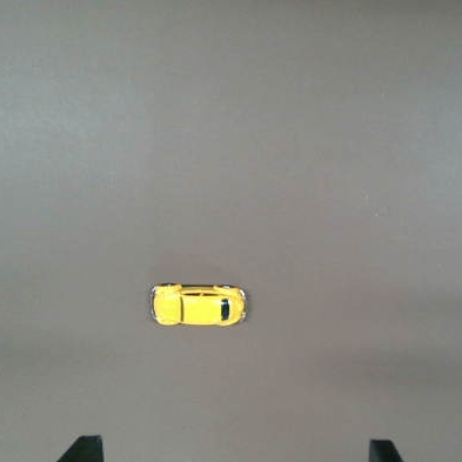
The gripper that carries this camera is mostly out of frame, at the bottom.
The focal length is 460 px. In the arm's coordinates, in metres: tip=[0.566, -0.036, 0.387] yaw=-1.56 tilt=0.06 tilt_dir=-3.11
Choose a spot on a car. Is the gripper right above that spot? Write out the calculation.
Car: pixel (198, 306)
Where the gripper would land: (256, 277)
Offset right in the picture ~ -0.065 m
Offset up in the picture ~ -0.026 m
Picture right, in the arm's axes = (cos(yaw), sin(yaw)) = (cos(-1.56), sin(-1.56)) = (0.011, -1.000)
Picture up, in the arm's axes = (-sin(yaw), cos(yaw)) = (1.000, 0.011)
Move = offset right * picture right + offset up * picture up = -0.065 * (0.011, -1.000) + (-0.026) * (1.000, 0.011) = (-0.027, 0.065) m
Goal = tip + move = (0.566, -0.036) + (-0.027, 0.065) = (0.539, 0.029) m
Length of the move = sqrt((-0.027)**2 + 0.065**2) = 0.070 m
Lined up (within 0.02 m)? 0.070 >= 0.02, so no
